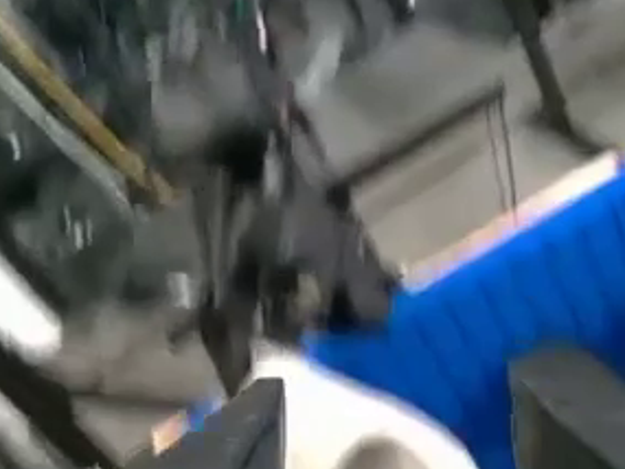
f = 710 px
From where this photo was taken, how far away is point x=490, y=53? Point x=490, y=53 appears at a camera distance of 1.2 meters.
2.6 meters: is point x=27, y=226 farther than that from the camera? yes
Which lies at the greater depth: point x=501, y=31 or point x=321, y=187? Of point x=501, y=31 and point x=321, y=187, the one sitting further away is point x=501, y=31.
